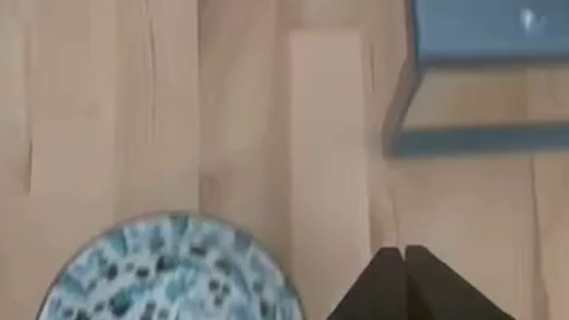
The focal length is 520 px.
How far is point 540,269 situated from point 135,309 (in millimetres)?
212

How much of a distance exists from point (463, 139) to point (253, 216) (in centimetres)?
12.3

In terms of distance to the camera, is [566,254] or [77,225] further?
[77,225]

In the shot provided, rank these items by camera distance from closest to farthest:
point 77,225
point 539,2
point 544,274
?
point 539,2
point 544,274
point 77,225

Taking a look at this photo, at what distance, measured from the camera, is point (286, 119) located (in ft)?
0.967

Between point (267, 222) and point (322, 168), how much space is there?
42 mm

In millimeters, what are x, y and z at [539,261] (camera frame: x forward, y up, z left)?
(264, -54, -137)

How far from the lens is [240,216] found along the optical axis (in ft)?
0.949

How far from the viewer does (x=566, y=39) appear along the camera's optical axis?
134 millimetres

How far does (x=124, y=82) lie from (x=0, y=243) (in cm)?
11.1

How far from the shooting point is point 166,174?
30.0 centimetres

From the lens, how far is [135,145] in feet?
1.001

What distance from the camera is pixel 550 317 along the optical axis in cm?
25.9

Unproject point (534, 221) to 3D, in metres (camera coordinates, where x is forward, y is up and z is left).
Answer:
(0.268, -0.033, -0.136)

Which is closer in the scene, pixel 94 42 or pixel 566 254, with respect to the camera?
pixel 566 254

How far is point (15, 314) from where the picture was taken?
0.300 meters

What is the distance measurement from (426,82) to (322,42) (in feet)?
0.508

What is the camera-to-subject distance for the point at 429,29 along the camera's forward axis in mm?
139

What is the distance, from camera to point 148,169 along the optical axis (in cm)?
30.2

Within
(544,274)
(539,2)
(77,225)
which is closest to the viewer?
(539,2)

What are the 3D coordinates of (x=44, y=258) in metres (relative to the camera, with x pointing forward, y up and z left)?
(0.303, -0.054, 0.130)

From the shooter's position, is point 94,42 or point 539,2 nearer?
point 539,2
